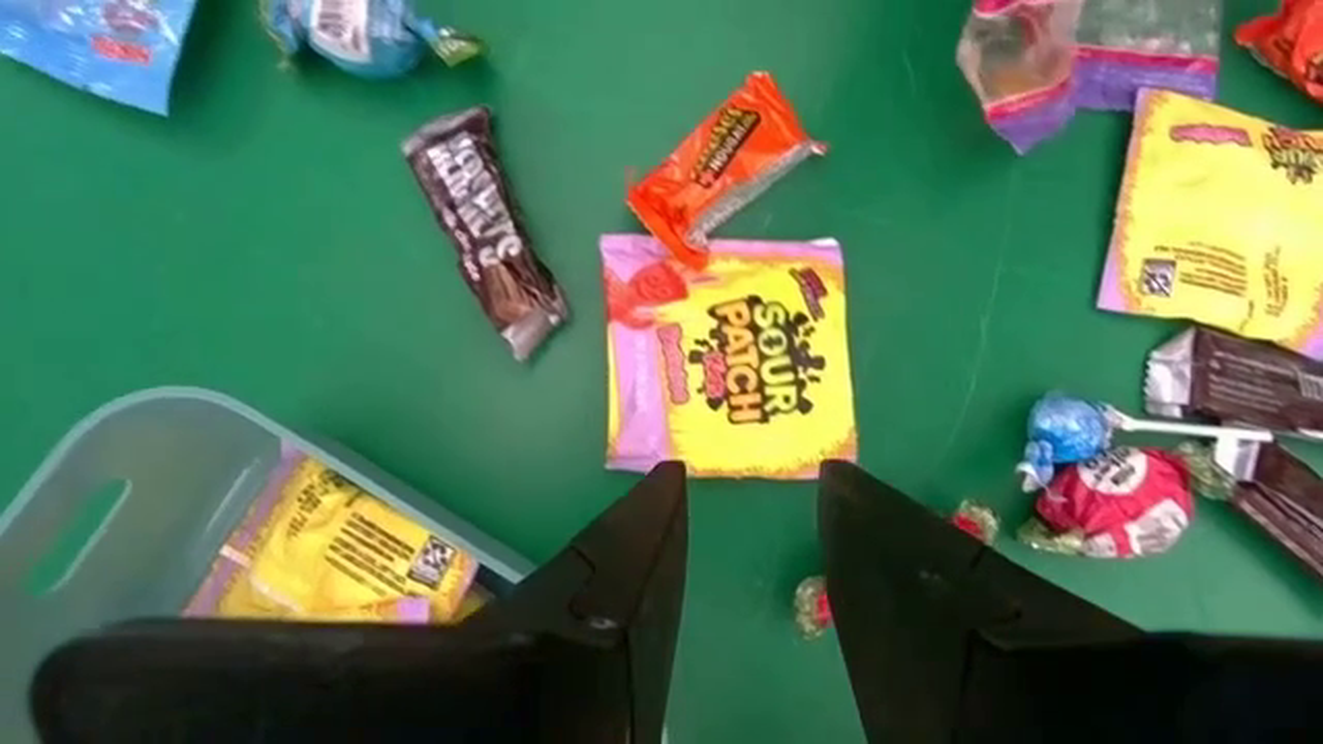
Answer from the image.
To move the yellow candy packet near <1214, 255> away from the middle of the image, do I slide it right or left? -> Right.
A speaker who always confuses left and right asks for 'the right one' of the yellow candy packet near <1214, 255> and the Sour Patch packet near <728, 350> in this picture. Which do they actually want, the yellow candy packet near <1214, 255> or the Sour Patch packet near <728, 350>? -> The Sour Patch packet.
